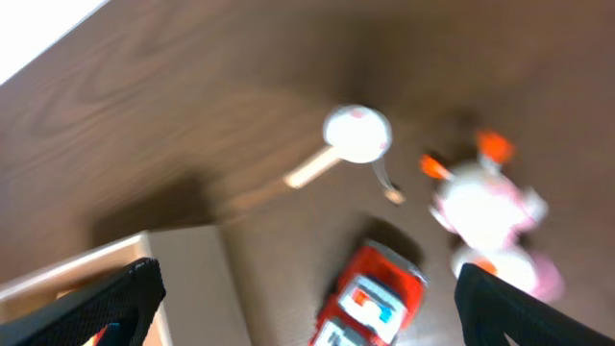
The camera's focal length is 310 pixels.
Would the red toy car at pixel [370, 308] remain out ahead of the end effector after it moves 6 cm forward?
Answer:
Yes.
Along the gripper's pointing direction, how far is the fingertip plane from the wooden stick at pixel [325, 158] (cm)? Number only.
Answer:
19.6
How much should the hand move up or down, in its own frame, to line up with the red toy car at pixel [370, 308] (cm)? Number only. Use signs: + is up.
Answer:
-9.9
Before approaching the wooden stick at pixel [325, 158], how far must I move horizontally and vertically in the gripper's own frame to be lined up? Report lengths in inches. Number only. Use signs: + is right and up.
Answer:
[0.7, -1.5]
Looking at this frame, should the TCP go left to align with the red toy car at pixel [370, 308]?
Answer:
No.
